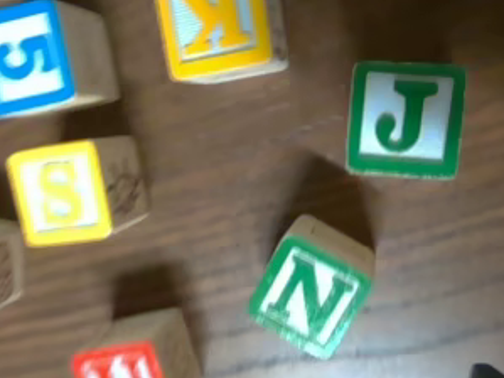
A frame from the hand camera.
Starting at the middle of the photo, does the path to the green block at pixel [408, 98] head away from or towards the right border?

towards

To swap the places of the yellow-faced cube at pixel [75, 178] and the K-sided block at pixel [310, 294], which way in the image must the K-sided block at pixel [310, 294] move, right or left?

left

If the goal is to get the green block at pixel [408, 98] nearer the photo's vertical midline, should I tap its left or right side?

right

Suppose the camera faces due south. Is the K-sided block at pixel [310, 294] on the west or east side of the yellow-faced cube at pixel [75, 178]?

west

